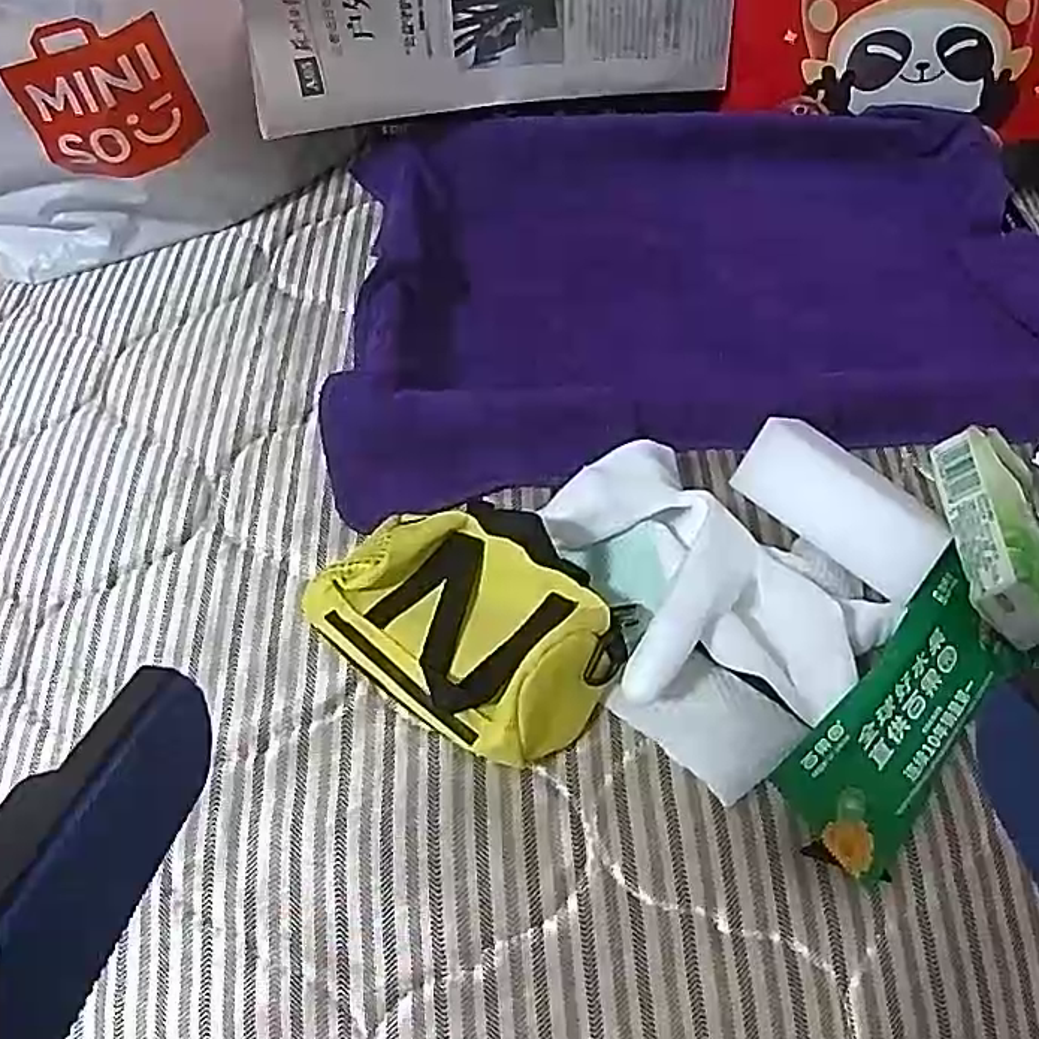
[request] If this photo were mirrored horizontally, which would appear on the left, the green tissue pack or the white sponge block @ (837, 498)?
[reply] the green tissue pack
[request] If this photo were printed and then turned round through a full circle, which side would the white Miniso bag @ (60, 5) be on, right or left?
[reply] left
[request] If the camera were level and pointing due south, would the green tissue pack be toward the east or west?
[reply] west
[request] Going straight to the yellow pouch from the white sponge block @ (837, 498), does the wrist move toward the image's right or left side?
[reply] left
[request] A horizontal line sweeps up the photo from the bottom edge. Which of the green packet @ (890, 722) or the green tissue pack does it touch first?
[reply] the green packet
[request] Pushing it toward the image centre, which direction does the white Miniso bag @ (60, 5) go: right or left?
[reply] right
